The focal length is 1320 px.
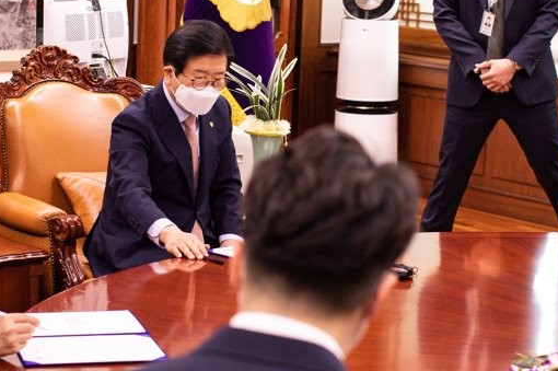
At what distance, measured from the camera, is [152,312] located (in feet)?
8.60

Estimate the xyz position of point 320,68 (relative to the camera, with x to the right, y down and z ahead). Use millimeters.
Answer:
(255, -727, 8160)

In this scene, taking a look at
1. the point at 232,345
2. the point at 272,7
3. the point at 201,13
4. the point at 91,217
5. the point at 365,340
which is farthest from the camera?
the point at 272,7

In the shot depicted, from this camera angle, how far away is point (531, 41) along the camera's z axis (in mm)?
5293

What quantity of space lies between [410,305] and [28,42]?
481 cm

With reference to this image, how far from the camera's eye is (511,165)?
7.30 metres

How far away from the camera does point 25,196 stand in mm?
4381

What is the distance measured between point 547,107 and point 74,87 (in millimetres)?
1923

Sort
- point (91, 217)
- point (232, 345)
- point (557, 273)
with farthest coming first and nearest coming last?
point (91, 217) > point (557, 273) > point (232, 345)

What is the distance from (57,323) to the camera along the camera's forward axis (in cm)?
250

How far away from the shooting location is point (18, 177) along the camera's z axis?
443 cm

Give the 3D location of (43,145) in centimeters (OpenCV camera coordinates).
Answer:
(-80, -14, 444)

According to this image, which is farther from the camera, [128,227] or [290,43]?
[290,43]

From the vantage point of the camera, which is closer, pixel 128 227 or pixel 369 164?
pixel 369 164

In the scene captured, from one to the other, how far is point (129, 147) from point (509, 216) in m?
4.17

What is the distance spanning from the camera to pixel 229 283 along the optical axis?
2.89m

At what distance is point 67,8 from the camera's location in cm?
486

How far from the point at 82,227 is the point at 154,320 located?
3.40 ft

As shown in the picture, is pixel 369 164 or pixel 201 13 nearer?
pixel 369 164

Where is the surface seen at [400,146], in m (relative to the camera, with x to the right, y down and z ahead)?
(0.73, -0.24, 7.90)

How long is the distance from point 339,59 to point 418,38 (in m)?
0.71

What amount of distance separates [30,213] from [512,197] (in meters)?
3.75

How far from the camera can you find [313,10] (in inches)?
318
